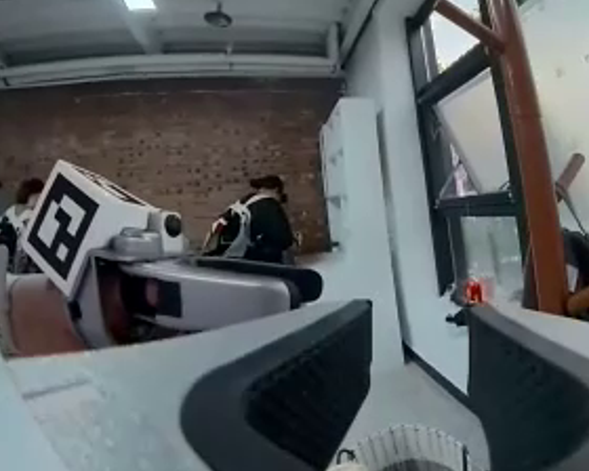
**Question:** does the surface at column 215, row 36 exceed 6 m in distance from the camera
True or false?
**Answer:** False.

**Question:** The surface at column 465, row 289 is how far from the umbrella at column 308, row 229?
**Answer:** I can't tell, because I don't see any umbrella.

**Question:** Find any pole. Give the pixel, then the depth in m.
**Answer:** column 514, row 101, 0.24 m

**Question:** What is the true 3D distance from the surface at column 463, row 438 to the surface at column 539, row 152?
**Answer:** Close to 1.63 m.

